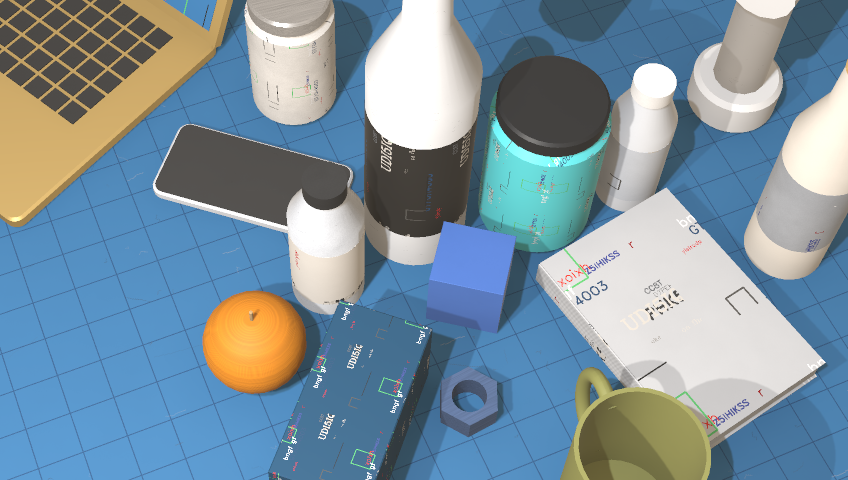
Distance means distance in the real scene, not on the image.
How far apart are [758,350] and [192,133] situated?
0.454 m

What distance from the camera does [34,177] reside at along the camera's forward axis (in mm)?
1076

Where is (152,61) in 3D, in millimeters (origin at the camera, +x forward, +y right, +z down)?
(1137, -215, -141)

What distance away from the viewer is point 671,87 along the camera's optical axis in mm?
991

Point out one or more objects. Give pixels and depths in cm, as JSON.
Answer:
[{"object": "bottle", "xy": [326, 239], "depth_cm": 95.5}]

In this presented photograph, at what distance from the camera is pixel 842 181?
3.138 ft

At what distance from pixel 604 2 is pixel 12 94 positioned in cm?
48.6

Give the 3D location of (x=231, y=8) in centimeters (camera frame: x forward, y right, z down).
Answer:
(118.4, -15.9, -19.1)

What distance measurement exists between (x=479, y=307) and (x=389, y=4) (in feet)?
1.022

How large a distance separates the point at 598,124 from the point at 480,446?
23.5 centimetres

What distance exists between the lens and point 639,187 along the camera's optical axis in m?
1.067

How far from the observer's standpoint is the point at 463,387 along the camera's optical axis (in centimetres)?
100.4

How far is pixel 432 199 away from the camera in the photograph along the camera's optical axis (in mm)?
989

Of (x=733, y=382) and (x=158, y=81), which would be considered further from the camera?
(x=158, y=81)

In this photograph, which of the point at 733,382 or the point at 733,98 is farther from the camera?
the point at 733,98

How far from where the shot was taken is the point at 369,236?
106.8 cm

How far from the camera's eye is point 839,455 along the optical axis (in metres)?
0.998

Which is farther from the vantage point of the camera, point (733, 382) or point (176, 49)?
point (176, 49)
